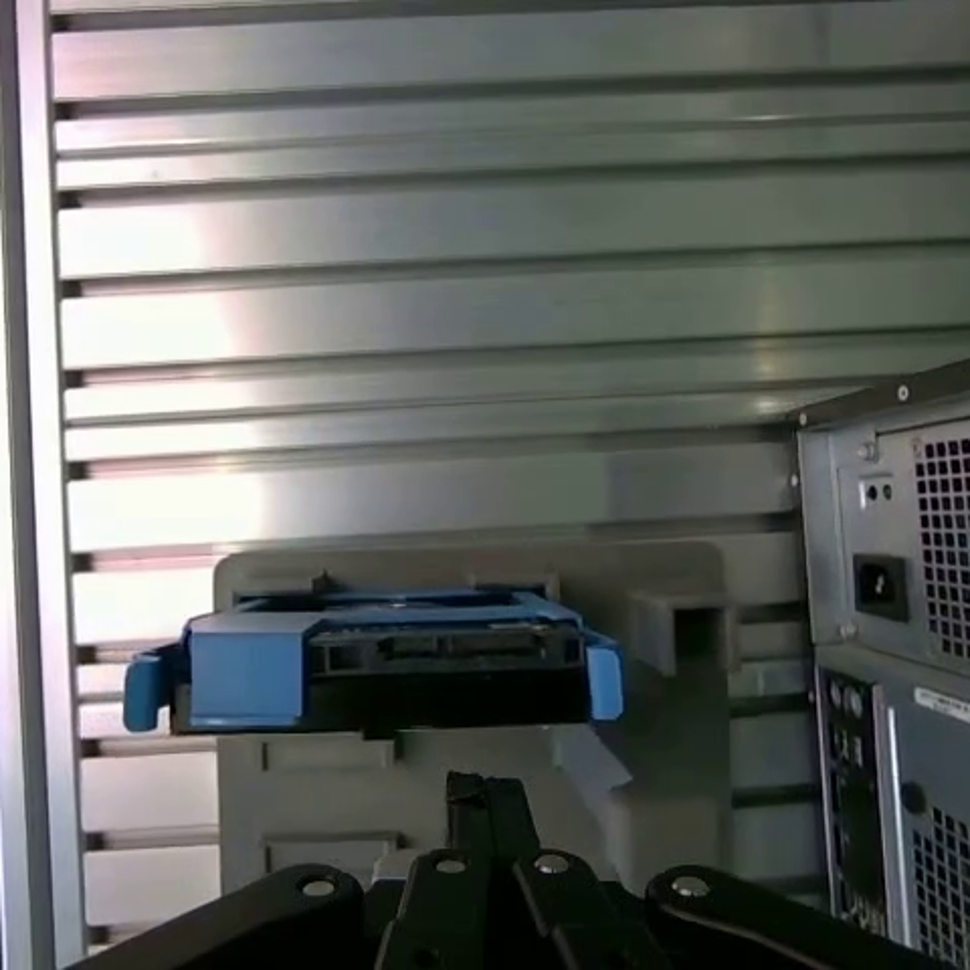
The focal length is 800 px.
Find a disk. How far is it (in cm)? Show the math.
Location: (380, 669)
Endpoints: (132, 660), (621, 660)
Apparent size = 621 − 132 = 489 px
Actual size ≈ 11.3 cm
Depth = focal length × actual size / apparent size = 800 × 11.3 / 489 = 18.5 cm
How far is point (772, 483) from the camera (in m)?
0.351
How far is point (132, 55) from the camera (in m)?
0.351
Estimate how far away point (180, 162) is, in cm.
35.0
